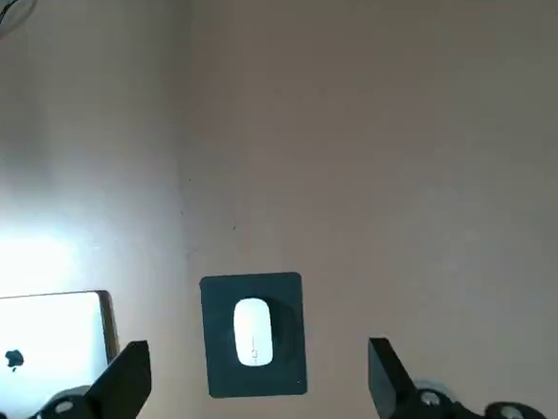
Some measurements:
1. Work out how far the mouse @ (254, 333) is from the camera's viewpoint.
58.0 centimetres
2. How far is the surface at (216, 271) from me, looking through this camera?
59.8 centimetres
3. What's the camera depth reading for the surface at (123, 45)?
57.1 centimetres
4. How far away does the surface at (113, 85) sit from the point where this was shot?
57.7 centimetres
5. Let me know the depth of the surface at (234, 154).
58.0 centimetres
